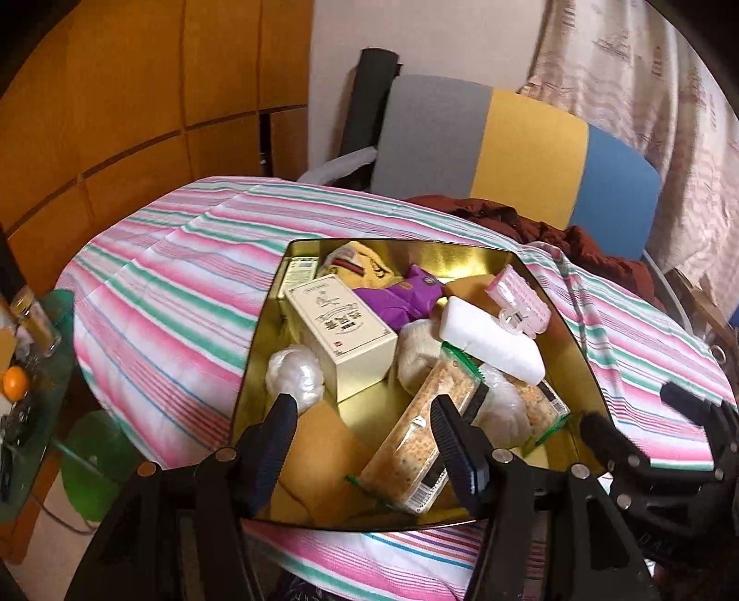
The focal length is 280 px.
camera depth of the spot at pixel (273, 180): 59.3 centimetres
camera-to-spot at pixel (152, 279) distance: 32.2 centimetres
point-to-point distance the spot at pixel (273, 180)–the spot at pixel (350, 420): 60.1 centimetres
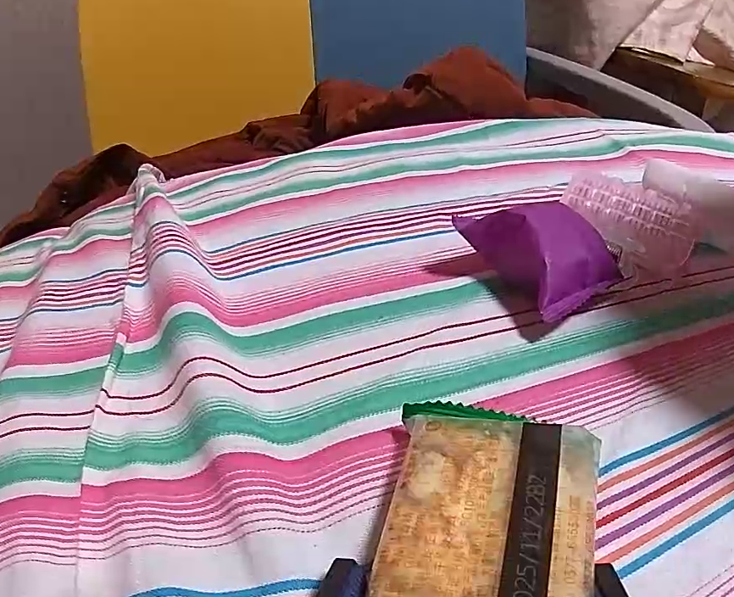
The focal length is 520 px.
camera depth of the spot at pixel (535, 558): 9.1 centimetres
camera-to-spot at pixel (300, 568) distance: 11.2 centimetres
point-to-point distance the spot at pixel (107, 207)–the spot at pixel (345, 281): 21.9 centimetres
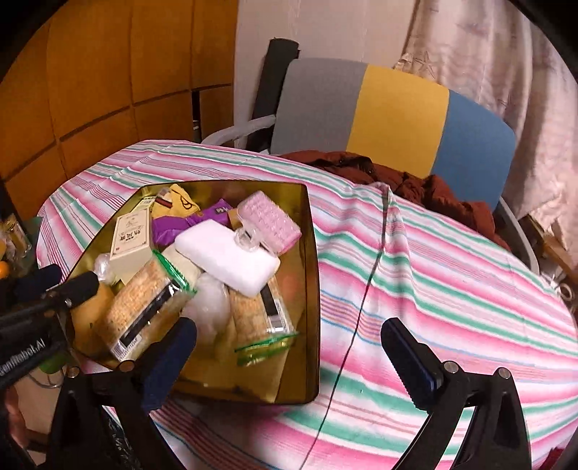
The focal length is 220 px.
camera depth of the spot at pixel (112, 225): 23.9 centimetres
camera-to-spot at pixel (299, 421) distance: 14.2 centimetres
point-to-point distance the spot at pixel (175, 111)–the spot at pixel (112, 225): 101.1 centimetres
